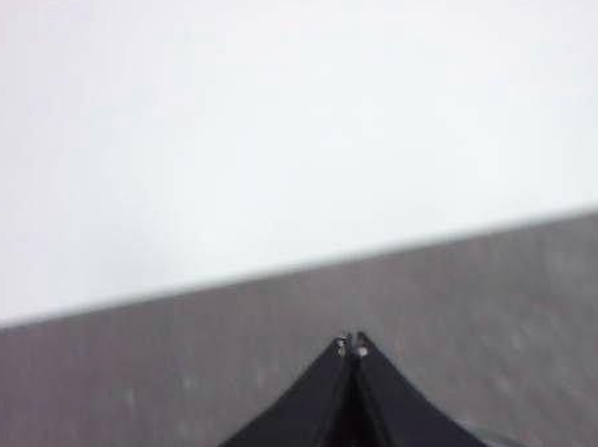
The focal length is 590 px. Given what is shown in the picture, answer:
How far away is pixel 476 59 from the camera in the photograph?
0.869 meters

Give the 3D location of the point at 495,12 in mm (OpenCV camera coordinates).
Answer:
(283, -306, 845)

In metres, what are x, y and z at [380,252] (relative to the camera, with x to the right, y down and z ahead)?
(0.130, 0.047, 0.946)

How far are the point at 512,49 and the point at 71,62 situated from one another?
60.9cm

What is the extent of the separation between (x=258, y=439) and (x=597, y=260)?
37.02 inches

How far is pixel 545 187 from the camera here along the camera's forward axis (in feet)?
3.335

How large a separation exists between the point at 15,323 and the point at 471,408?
23.26 inches

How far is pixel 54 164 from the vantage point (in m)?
0.750

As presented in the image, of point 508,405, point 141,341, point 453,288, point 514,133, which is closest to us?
point 508,405

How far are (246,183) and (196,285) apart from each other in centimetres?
16.9

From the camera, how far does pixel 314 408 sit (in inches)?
3.70

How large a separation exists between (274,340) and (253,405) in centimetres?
11.5

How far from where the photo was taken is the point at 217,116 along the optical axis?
30.98 inches

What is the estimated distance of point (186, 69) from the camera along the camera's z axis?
2.453ft

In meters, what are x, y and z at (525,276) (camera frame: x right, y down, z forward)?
(0.338, 0.079, 0.864)

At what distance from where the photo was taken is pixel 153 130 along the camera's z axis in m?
0.770

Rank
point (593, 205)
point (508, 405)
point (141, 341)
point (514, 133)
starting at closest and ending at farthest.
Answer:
point (508, 405)
point (141, 341)
point (514, 133)
point (593, 205)

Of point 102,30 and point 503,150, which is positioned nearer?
point 102,30

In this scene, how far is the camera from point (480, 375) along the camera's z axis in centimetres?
68.0

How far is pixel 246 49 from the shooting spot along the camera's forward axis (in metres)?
0.758

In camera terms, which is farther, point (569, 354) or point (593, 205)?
point (593, 205)

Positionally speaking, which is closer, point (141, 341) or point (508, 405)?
point (508, 405)
